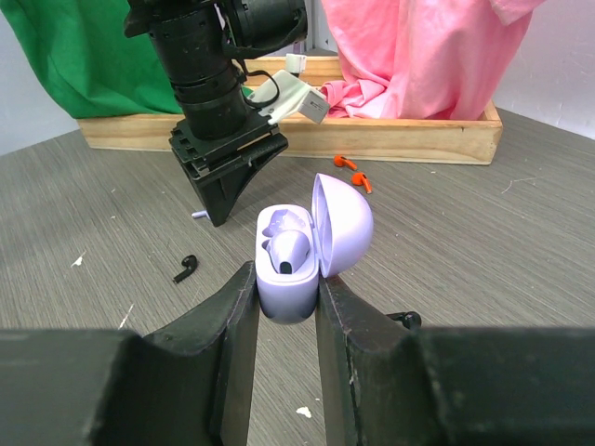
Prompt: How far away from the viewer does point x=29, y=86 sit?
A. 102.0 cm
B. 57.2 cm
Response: B

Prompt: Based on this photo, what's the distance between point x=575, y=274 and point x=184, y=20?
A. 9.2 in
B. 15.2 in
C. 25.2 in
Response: B

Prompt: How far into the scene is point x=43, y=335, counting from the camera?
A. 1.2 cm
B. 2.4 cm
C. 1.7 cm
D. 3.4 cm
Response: D

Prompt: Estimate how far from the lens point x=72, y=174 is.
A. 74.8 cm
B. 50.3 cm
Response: B

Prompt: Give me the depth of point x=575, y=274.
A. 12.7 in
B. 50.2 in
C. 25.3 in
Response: A

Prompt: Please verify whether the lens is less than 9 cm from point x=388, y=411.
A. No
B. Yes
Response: B

